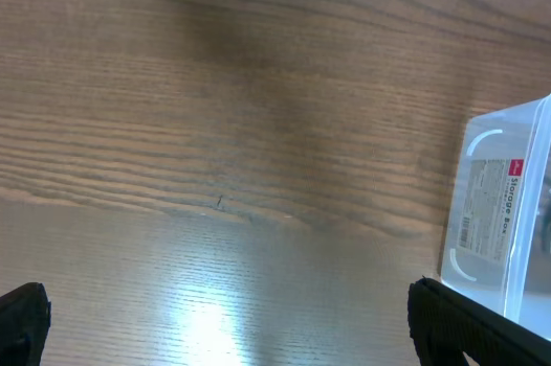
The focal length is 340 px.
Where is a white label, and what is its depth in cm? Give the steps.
Position in the image: (494, 179)
Edges: (481, 256), (499, 159)
Size in pixels = √((499 − 481)² + (256 − 159)²) = 99 px
Real size ≈ 7.5 cm
Depth = focal length × real size ÷ size in pixels = 340 × 7.5 ÷ 99 = 25.8 cm
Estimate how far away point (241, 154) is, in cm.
31.7
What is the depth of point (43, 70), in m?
0.309
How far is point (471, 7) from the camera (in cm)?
31.3
